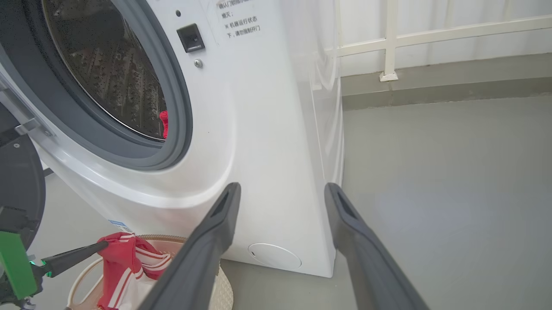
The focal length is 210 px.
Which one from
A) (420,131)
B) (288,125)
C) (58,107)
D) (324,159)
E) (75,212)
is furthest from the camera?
(75,212)

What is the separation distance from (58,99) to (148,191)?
0.736ft

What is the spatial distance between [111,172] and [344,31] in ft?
2.96

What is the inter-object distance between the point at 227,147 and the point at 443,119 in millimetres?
790

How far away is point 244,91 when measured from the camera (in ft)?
0.64

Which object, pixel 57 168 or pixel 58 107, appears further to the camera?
pixel 57 168

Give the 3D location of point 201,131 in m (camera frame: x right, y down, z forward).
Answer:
(-0.096, -0.028, 0.272)

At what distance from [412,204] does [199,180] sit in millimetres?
495

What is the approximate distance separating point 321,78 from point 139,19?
208mm

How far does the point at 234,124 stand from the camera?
0.23 meters

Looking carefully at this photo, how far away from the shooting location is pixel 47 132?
37.4cm

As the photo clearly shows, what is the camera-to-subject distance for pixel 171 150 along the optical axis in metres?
0.31

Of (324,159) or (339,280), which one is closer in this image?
(324,159)

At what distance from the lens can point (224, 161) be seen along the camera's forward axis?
0.922 feet

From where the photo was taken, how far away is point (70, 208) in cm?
87.9

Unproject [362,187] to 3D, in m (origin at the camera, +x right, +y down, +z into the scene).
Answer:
(0.243, 0.098, 0.591)

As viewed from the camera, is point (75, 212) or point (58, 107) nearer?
point (58, 107)

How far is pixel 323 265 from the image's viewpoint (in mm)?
376

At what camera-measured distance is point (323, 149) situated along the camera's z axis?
0.29 metres

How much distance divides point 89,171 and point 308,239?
1.481 feet

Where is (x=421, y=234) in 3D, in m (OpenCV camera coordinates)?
(0.314, 0.176, 0.450)

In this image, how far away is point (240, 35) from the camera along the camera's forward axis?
165 millimetres

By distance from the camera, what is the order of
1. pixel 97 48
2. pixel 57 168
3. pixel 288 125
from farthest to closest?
pixel 97 48, pixel 57 168, pixel 288 125
